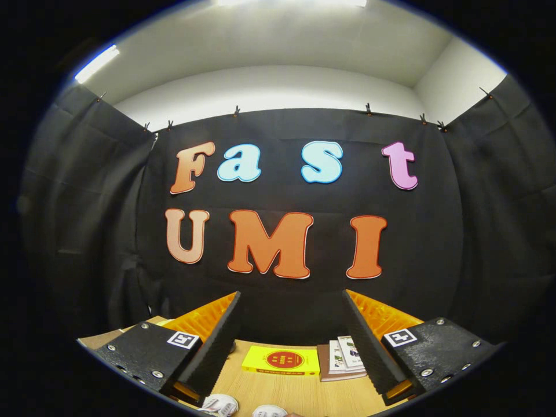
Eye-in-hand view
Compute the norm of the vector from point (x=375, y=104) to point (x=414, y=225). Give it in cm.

roughly 92.6 cm

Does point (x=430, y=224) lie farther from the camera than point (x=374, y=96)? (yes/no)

No

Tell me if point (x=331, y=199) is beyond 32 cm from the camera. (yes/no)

Yes

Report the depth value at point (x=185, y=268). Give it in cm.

It's about 83.5 cm away.

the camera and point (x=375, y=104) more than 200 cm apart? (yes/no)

No

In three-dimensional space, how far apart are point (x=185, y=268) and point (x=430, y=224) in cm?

Close to 118.3 cm.

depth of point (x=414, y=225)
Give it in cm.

Point (x=414, y=225) sits about 65.2 cm away.

